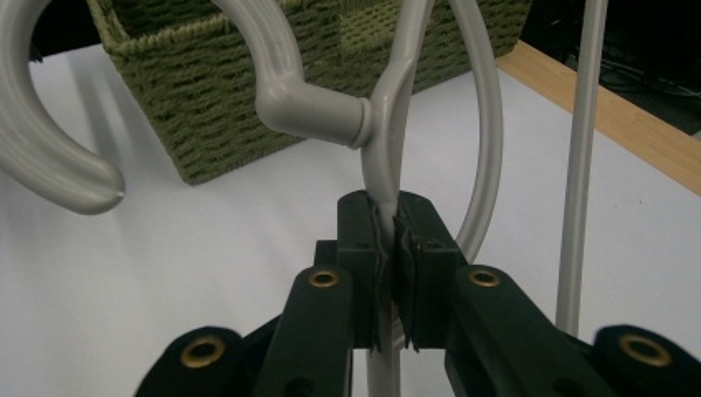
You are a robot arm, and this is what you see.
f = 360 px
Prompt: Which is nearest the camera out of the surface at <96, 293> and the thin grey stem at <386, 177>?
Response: thin grey stem at <386, 177>

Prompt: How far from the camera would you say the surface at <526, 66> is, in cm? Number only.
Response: 41.6

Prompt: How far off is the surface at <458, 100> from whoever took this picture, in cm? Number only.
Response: 36.2

